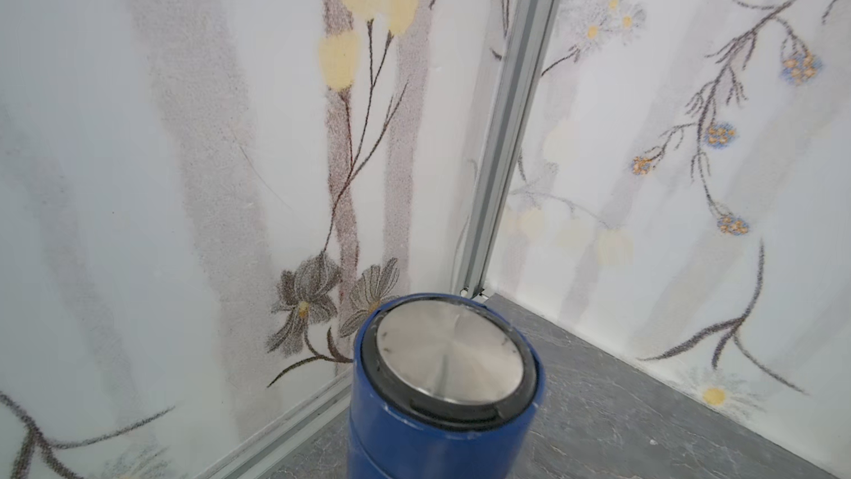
1. Can the hand, opened 13 cm, get around the thermos lid at pixel (x=448, y=362)? True or false?
true
2. Estimate the camera's range to the thermos lid at pixel (x=448, y=362). No need to be exact. Use a full sentence.
The distance from the camera to the thermos lid at pixel (x=448, y=362) comes out to 12 cm.
